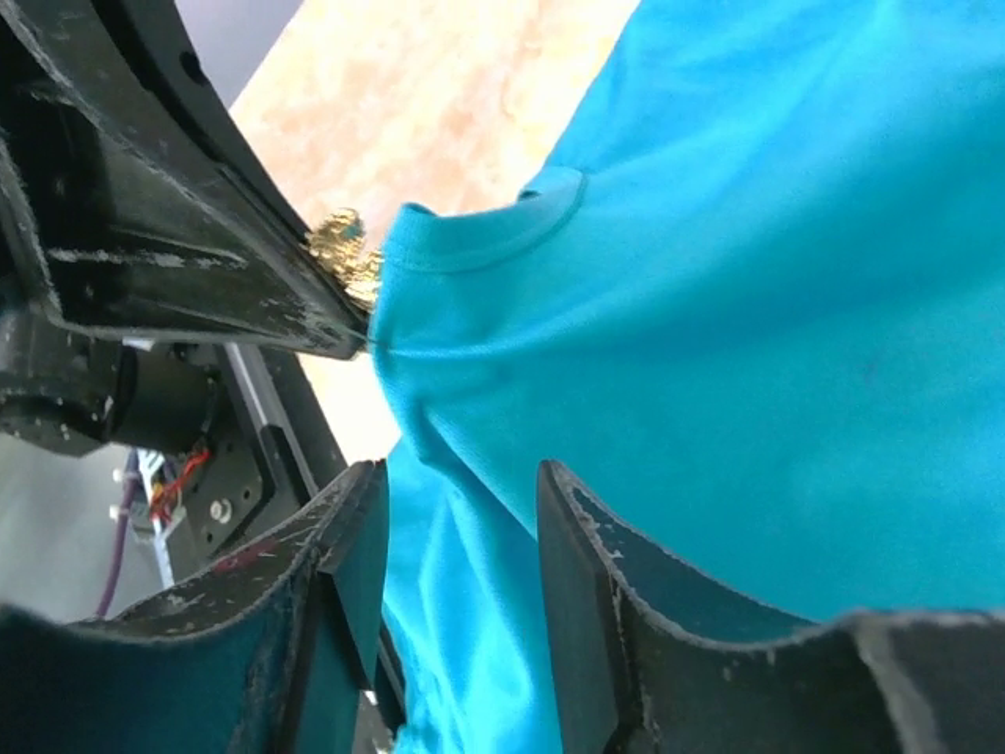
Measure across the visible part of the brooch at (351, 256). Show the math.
Actual size: about 2.2 cm
Opposite edges: (324, 221), (377, 289)
Apparent size = sqrt((377 - 324)^2 + (289 - 221)^2) = 86 px
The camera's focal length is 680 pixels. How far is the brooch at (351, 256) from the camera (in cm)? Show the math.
Depth = focal length * actual size / apparent size = 680 * 2.2 / 86 = 17.4 cm
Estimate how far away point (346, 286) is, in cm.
18.1
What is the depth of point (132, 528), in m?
0.484
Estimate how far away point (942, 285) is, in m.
0.213
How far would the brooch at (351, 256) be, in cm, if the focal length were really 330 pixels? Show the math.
Depth = focal length * actual size / apparent size = 330 * 2.2 / 86 = 8.4 cm
